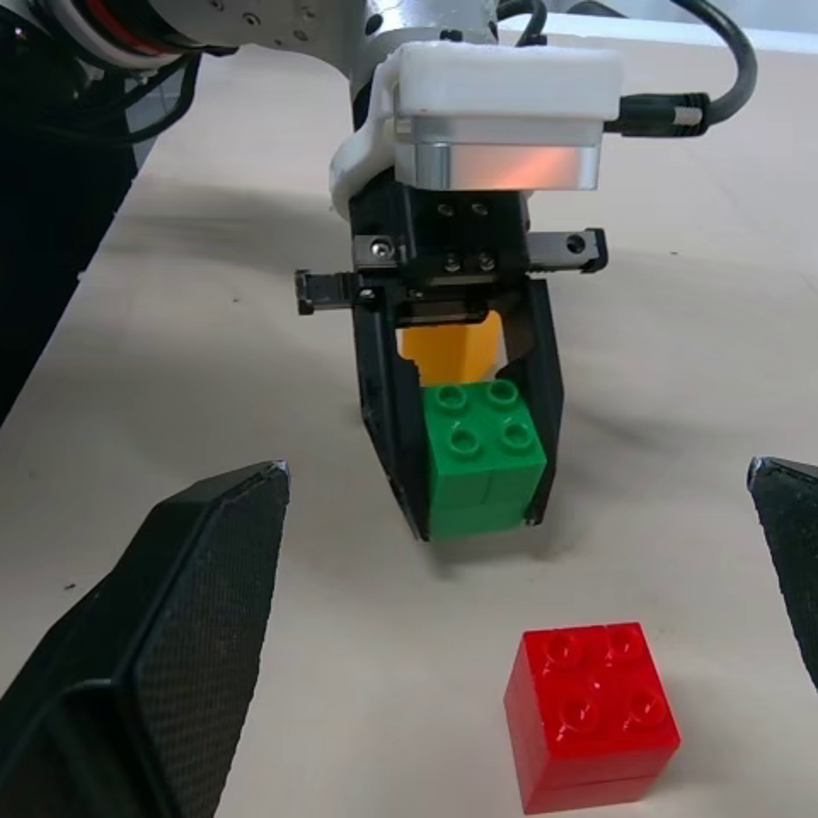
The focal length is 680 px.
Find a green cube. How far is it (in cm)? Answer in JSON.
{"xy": [486, 464], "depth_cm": 18.4}
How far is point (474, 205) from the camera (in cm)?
19.1
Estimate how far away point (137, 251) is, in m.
0.318
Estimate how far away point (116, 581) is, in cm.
6.5
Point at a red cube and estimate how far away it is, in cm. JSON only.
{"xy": [592, 725], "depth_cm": 14.7}
